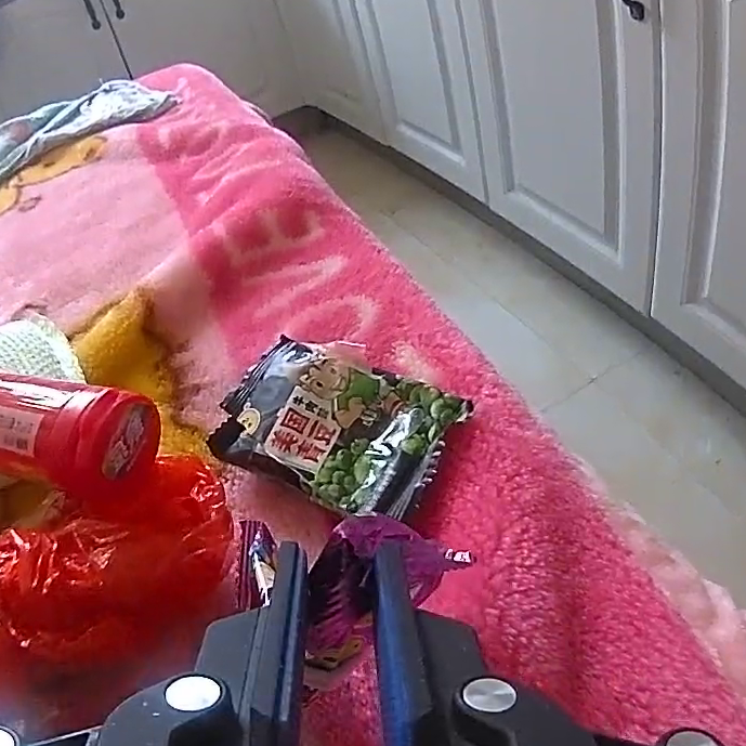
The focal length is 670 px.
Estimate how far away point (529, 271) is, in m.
1.137
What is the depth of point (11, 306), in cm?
34.3
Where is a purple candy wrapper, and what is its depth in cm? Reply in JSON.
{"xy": [345, 568], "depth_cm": 12.7}
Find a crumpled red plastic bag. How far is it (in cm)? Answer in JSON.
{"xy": [42, 590], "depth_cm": 14.7}
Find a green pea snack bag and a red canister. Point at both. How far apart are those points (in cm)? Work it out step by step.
Green pea snack bag: pixel (345, 433), depth ≈ 20.6 cm
Red canister: pixel (31, 433), depth ≈ 17.1 cm
Offset across the image ≈ 8.7 cm
Depth offset = 20.6 − 17.1 = 3.5 cm
Total distance = √(offset across the image² + depth offset²) = √(8.7² + 3.5²) = 9.4 cm
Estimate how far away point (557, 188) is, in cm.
92.5
